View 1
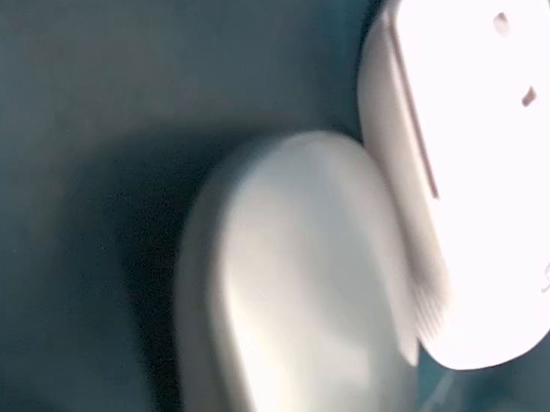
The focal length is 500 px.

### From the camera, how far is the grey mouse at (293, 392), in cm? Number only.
7.3

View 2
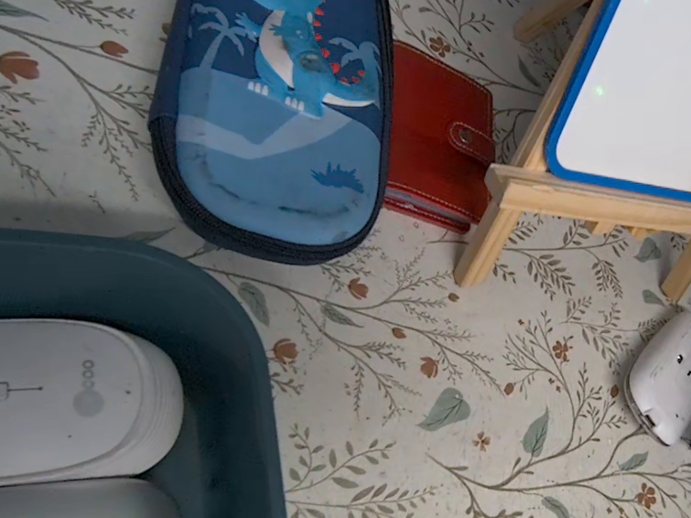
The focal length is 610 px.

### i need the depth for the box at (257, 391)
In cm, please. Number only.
24.6

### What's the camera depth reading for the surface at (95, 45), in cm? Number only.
36.7

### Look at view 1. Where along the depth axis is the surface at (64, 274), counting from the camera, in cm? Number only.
7.7

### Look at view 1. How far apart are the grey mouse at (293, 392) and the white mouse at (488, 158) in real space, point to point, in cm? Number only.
5.7

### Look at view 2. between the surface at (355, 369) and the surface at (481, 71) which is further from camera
surface at (481, 71)

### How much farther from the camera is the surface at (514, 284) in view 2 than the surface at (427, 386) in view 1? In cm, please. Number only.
24.6

